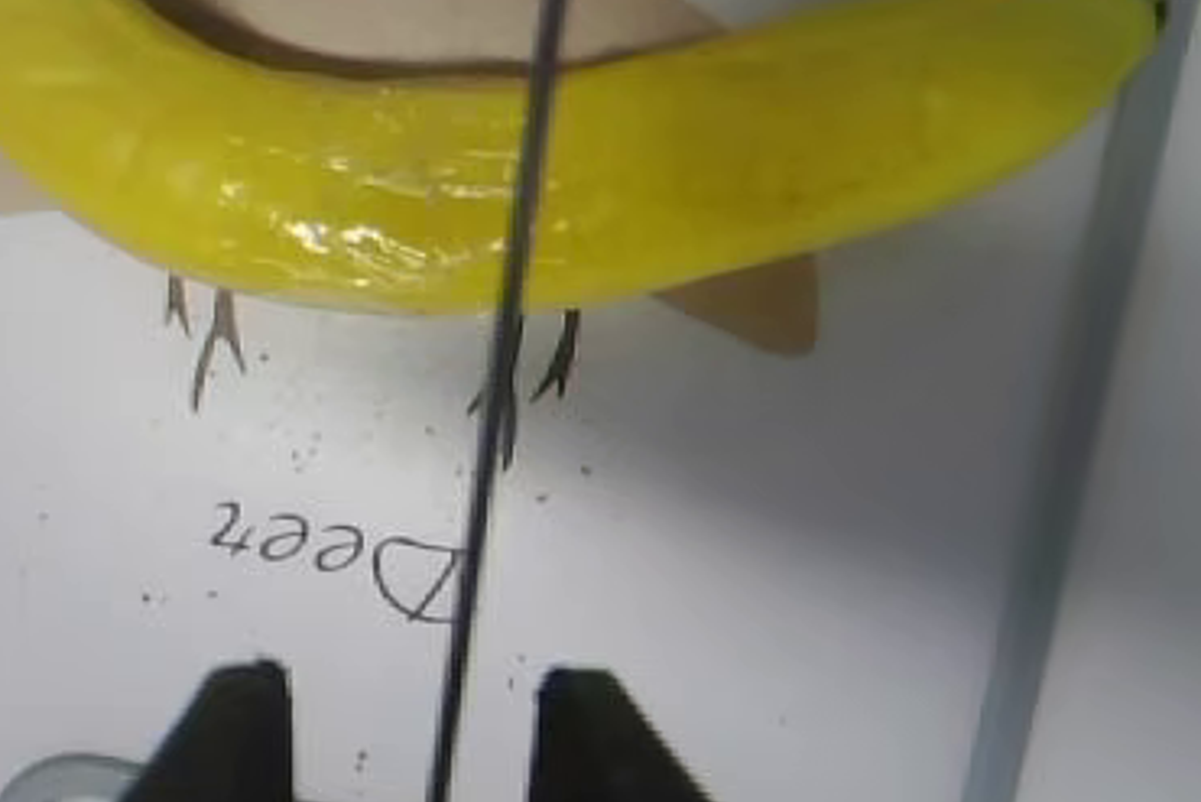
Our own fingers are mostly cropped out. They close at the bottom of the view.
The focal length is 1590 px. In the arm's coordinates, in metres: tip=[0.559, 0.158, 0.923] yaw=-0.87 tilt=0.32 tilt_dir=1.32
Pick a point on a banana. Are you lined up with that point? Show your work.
Banana: at (816, 128)
Spot straight below the gripper: (569, 485)
Gap right in the picture ~ 0.034 m
Gap up in the picture ~ 0.056 m
Picture right, in the arm's axes = (cos(yaw), sin(yaw)) = (cos(-0.87), sin(-0.87)) = (0.645, -0.764)
Picture up, in the arm's axes = (-sin(yaw), cos(yaw)) = (0.764, 0.645)
Move = gap right * picture right + gap up * picture up = 0.034 * (0.645, -0.764) + 0.056 * (0.764, 0.645) = (0.065, 0.010) m
New position = tip + move = (0.559, 0.158) + (0.065, 0.010) = (0.624, 0.168) m
Distance to move = sqrt(0.065**2 + 0.010**2) = 0.066 m
Lined up (within 0.02 m)? 0.066 >= 0.02, so no
